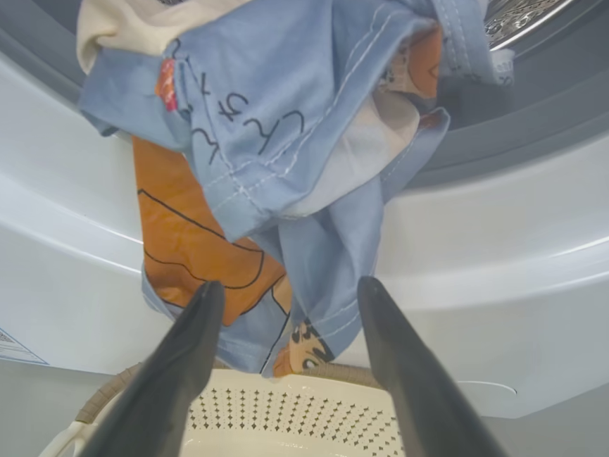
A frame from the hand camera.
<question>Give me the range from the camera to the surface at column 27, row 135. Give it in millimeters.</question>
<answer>approximately 155mm</answer>
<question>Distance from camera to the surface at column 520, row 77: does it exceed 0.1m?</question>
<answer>yes</answer>
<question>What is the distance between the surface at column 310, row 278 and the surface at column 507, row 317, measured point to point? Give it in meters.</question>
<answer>approximately 0.13m</answer>
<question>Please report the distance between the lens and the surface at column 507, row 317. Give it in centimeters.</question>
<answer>approximately 20cm</answer>
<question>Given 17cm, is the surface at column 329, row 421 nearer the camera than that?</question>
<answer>no</answer>
